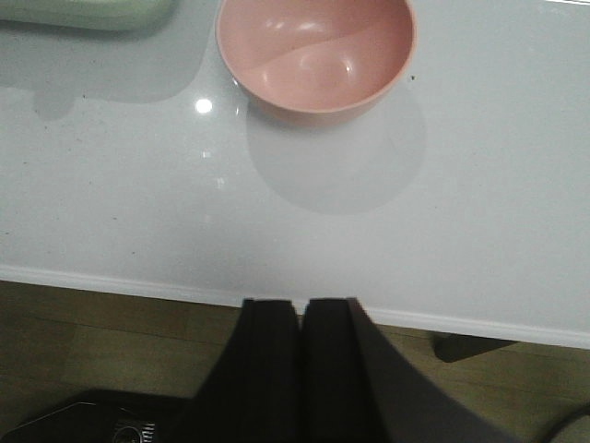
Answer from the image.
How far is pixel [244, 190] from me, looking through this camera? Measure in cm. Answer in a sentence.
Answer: That's 32.9 centimeters.
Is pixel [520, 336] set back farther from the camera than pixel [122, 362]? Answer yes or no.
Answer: no
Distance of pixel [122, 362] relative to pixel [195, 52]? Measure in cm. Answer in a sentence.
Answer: I'd say 87.3 centimeters.
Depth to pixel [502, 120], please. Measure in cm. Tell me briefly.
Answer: About 35.0 centimeters from the camera.
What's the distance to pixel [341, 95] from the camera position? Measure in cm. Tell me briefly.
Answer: Somewhere near 33.0 centimeters.
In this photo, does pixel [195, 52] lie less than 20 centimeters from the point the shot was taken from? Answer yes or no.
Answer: no
